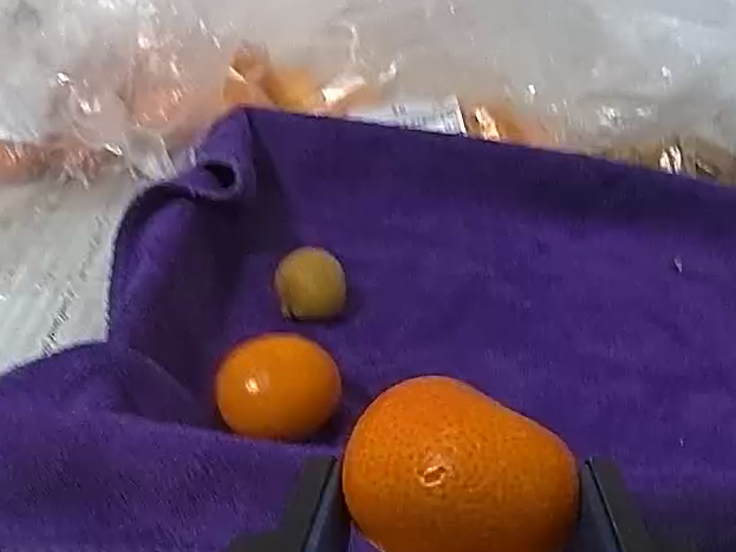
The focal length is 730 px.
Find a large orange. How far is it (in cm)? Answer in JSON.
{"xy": [461, 482], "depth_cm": 10.2}
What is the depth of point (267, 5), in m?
0.364
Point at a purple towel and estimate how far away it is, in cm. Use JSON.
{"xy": [591, 299], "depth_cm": 30.5}
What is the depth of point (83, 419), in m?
0.153
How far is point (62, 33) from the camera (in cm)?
28.9
